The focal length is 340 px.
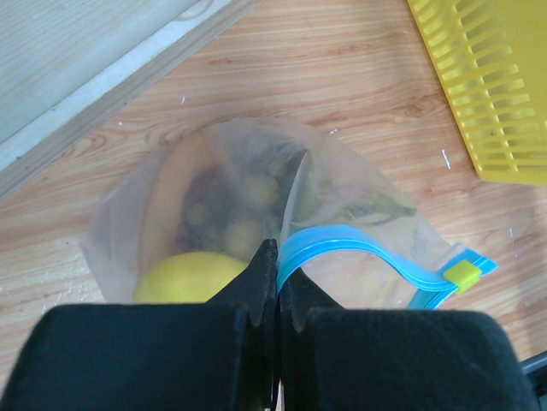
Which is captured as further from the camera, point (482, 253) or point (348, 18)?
point (482, 253)

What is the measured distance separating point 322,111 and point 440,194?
0.601 feet

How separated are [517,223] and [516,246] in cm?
3.0

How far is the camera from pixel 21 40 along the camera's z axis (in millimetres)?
293

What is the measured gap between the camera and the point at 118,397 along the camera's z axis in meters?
0.029

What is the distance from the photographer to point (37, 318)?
0.304m

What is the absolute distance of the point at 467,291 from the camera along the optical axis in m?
0.428

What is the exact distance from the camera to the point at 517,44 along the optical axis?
0.294 meters

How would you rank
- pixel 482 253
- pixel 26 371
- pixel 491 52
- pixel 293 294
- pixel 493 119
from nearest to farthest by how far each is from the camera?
1. pixel 26 371
2. pixel 293 294
3. pixel 491 52
4. pixel 493 119
5. pixel 482 253

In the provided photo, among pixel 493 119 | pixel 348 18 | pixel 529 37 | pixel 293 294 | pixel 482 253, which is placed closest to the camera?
pixel 293 294

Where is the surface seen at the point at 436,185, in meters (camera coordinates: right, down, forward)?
(0.196, -0.029, 0.414)

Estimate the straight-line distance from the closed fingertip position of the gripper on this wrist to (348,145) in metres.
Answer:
0.261

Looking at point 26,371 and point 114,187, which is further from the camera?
point 114,187

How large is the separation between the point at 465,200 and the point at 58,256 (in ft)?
1.520

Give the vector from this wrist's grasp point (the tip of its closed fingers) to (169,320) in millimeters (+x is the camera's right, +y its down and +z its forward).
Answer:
(-10, -7, -116)

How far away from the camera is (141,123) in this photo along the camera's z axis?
325 millimetres

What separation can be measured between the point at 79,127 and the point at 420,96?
373 mm

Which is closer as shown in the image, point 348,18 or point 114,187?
point 114,187

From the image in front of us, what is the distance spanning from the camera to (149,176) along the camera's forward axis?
0.322 meters

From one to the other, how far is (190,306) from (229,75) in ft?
1.138

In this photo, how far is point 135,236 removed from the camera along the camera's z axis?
32.0 cm

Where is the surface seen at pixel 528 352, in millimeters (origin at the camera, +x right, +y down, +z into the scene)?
(346, 199, 457)

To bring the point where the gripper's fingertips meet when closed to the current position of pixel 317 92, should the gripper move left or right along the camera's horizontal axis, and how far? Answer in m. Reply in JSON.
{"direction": "right", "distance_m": 0.044}

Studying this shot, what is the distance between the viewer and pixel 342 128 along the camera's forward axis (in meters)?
0.380

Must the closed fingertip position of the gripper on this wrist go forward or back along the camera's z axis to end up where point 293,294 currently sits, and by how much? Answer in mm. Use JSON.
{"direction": "back", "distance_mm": 62}

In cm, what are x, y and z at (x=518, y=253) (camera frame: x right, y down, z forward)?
(32.6, 6.2, 44.9)

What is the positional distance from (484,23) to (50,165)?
428 mm
